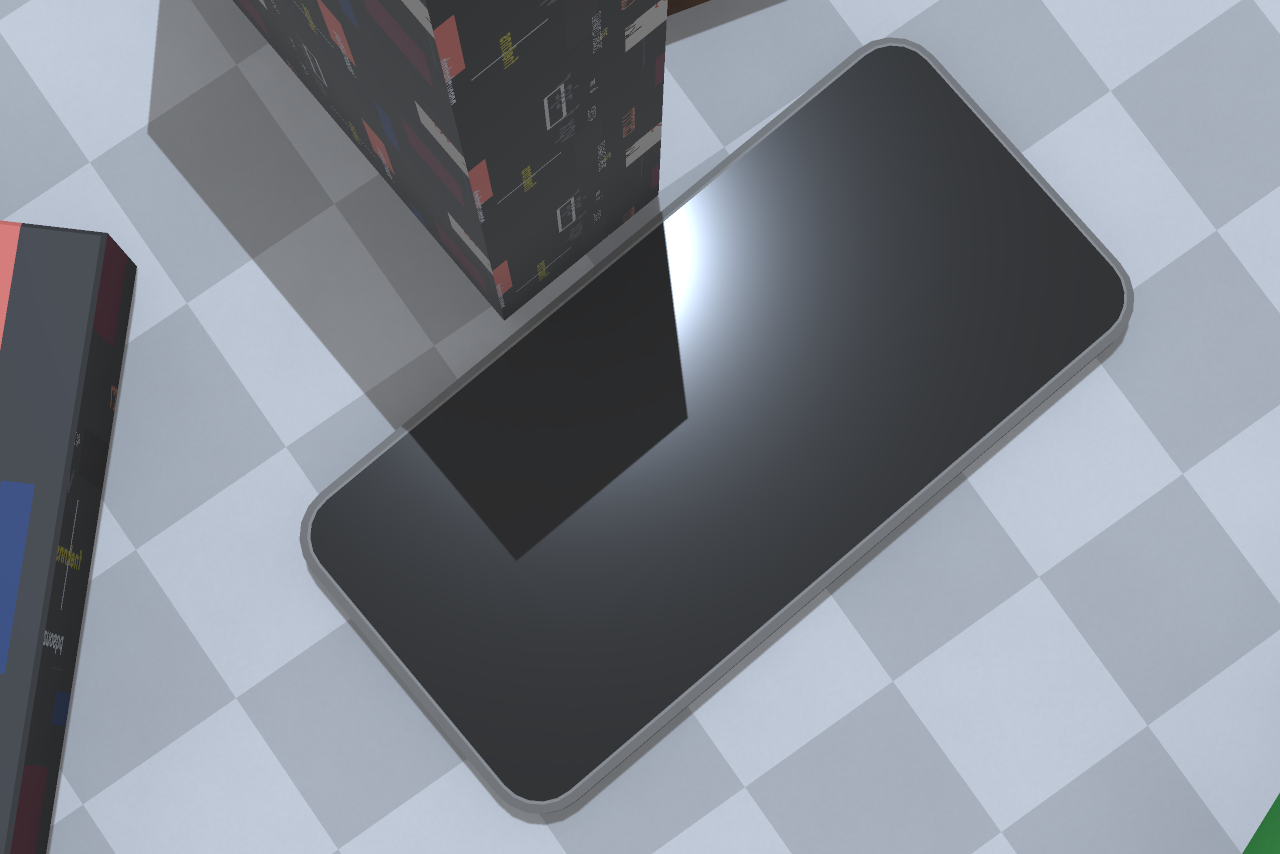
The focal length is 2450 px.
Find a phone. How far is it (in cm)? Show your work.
Position in the image: (715, 423)
Edge pixels: (405, 683), (1023, 155)
Span in the image = √((1023 − 405)² + (683 − 155)²) = 813 px
Real span ≈ 14.0 cm
Distance = focal length × real span / span in the image = 2450 × 14.0 / 813 = 42.2 cm
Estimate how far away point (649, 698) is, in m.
0.413
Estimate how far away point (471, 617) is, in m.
0.415
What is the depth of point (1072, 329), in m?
0.423
